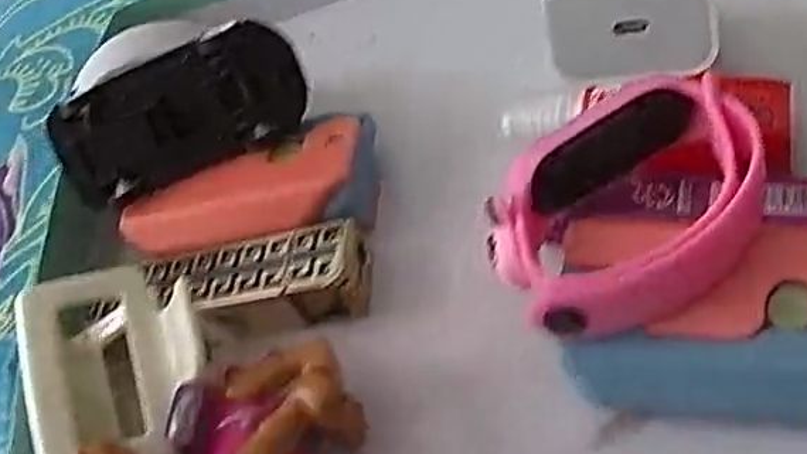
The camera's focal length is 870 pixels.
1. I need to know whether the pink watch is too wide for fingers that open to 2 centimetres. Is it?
yes
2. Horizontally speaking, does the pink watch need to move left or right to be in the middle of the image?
left
